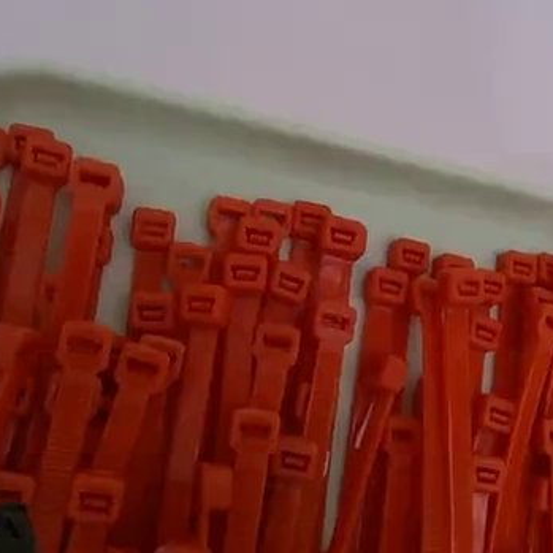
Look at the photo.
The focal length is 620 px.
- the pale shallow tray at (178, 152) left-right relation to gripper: left
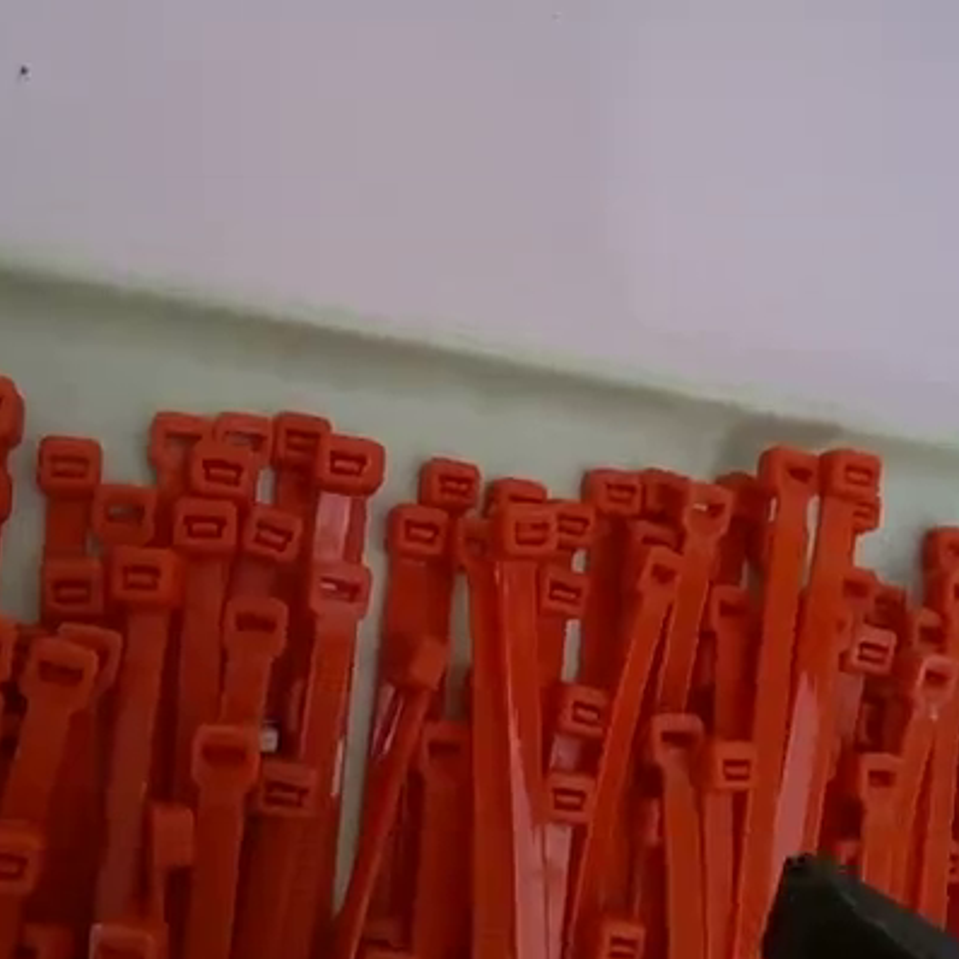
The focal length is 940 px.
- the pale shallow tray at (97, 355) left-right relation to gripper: left
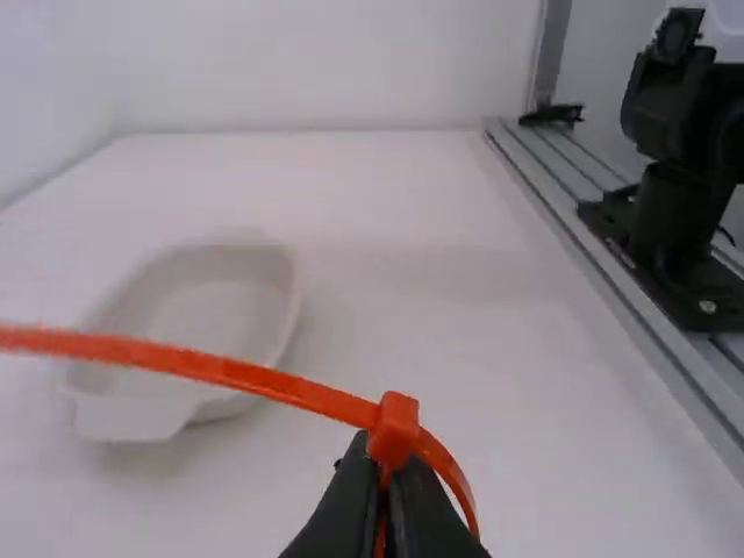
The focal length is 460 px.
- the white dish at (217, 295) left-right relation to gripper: left
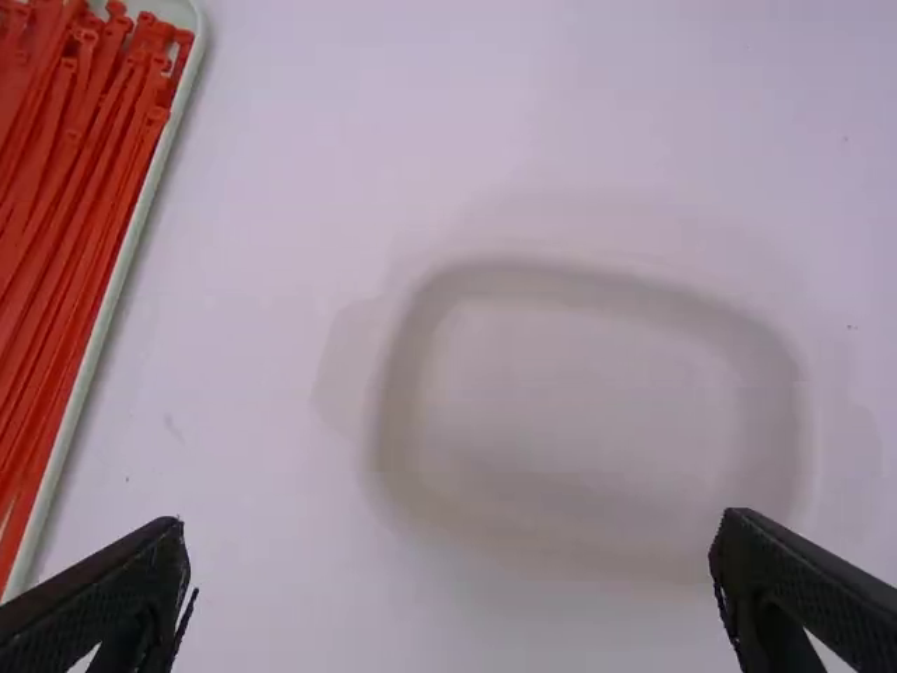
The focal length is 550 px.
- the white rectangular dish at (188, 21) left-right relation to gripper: left
